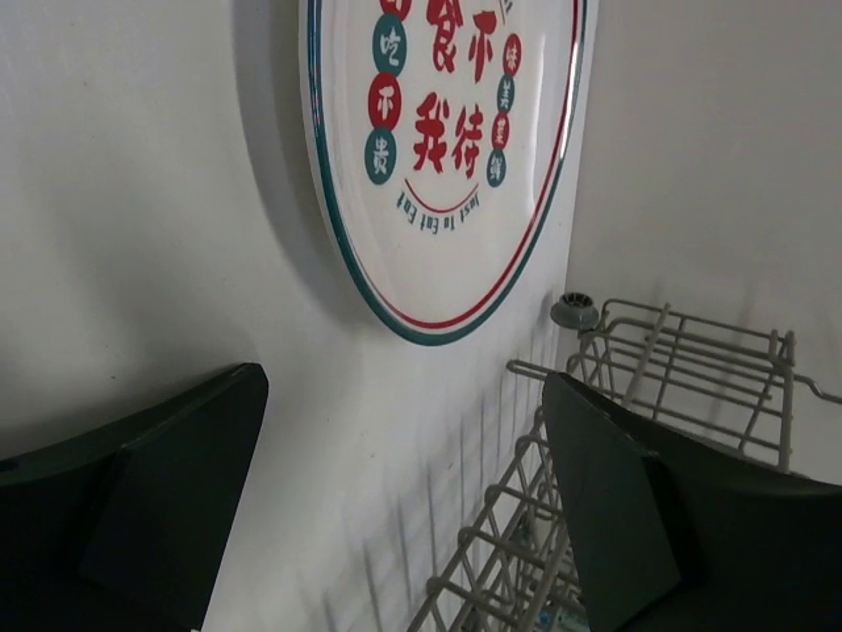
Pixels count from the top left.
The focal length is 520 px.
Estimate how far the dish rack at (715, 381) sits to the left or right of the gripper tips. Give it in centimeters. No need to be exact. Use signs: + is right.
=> 24
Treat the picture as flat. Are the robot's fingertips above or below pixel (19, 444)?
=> above
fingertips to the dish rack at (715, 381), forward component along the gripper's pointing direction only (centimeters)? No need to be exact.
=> 14
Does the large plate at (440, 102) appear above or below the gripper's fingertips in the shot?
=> above
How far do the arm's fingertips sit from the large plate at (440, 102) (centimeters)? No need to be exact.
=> 11
